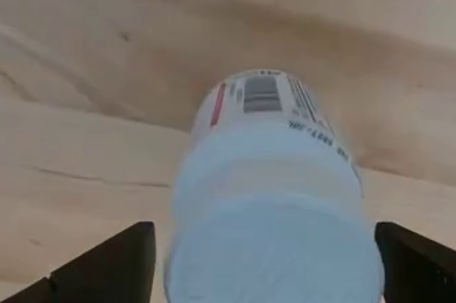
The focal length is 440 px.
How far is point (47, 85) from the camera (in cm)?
16.6
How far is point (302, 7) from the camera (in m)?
0.151
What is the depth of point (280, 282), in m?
0.084
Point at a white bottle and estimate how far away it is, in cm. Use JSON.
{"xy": [275, 280], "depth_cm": 8.4}
